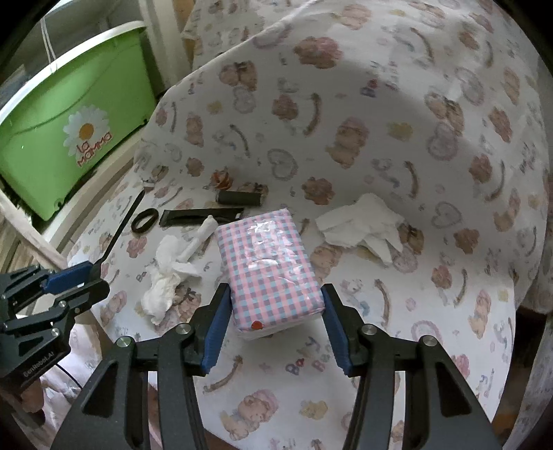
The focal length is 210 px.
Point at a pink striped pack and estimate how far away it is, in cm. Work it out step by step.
Location: (275, 289)
Edges: (230, 284), (309, 261)
Size in the image = sqrt((309 - 230)**2 + (284 - 261)**2) = 82 px
Actual size ~ 4.5 cm
Distance from the camera = focal length * actual size / size in the image = 210 * 4.5 / 82 = 11.5 cm
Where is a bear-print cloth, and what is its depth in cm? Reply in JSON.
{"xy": [398, 100], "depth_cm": 10.4}
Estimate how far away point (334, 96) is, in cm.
12.5
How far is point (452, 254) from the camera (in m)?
0.15
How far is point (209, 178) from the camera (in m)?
0.25
